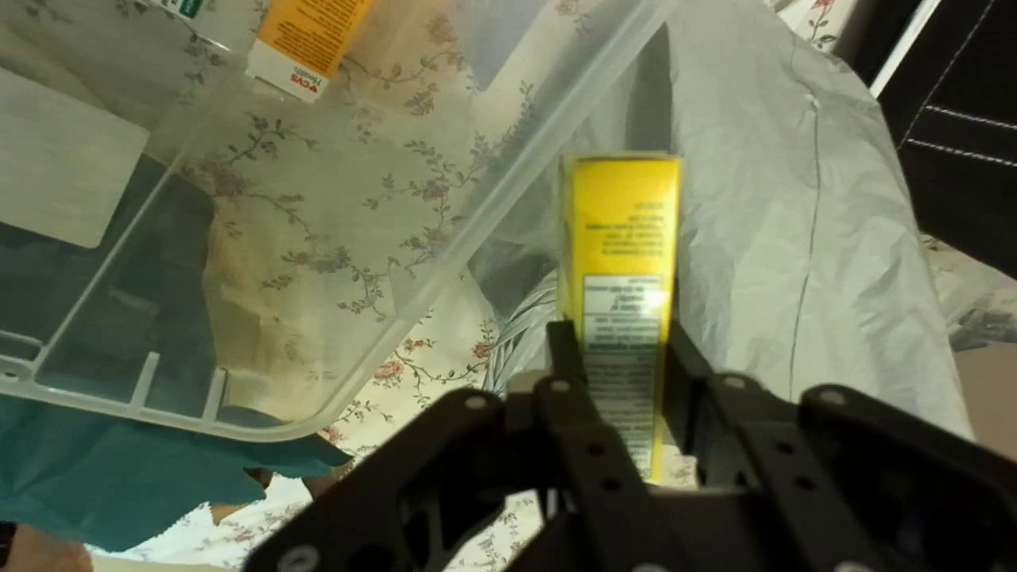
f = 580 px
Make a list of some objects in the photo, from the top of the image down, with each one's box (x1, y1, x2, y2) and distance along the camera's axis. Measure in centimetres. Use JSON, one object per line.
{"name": "clear plastic bin", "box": [0, 0, 672, 441], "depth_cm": 50.3}
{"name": "gray plastic bag", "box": [487, 0, 972, 438], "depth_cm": 29.1}
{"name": "black fabric bag", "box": [880, 0, 1017, 278], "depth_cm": 43.0}
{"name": "white card", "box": [0, 68, 149, 248], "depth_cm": 28.2}
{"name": "teal paper", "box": [0, 397, 350, 551], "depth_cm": 28.7}

